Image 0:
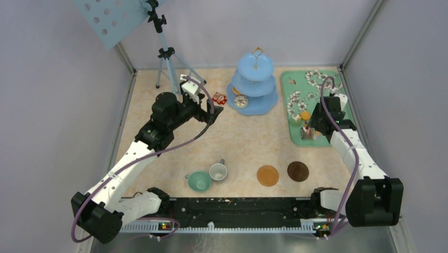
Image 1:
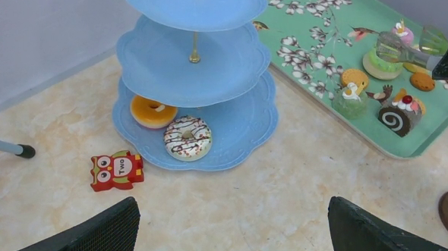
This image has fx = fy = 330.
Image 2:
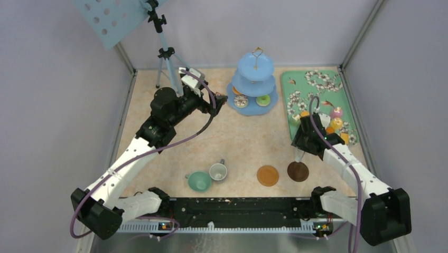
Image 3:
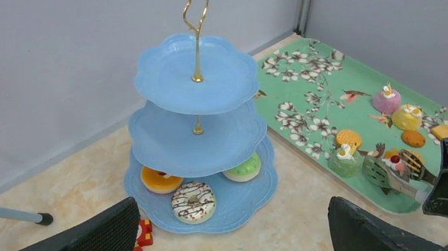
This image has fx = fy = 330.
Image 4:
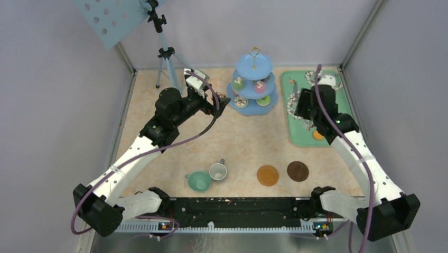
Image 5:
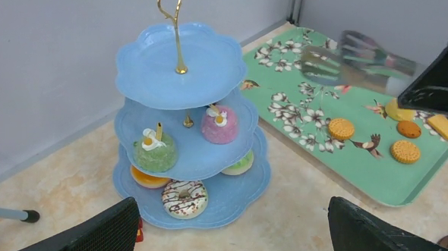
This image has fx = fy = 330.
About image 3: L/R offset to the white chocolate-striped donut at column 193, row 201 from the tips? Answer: Left by 2.4 inches.
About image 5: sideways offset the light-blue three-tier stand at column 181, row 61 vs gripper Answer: Left by 2.4 inches.
